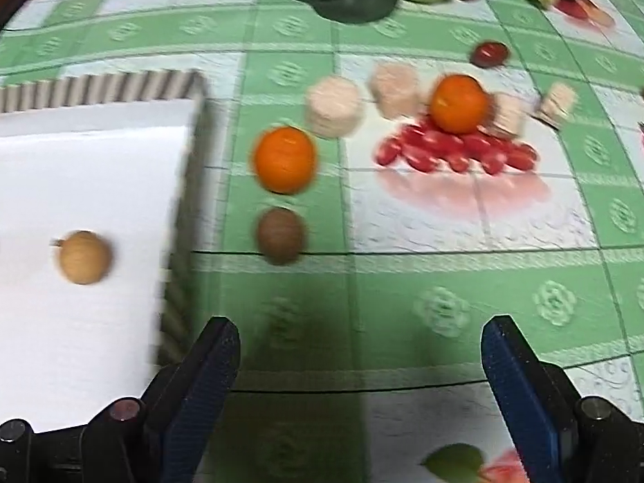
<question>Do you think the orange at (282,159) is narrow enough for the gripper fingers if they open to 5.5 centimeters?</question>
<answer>Yes.</answer>
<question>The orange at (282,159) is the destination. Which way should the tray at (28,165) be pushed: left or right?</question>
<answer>Right.</answer>
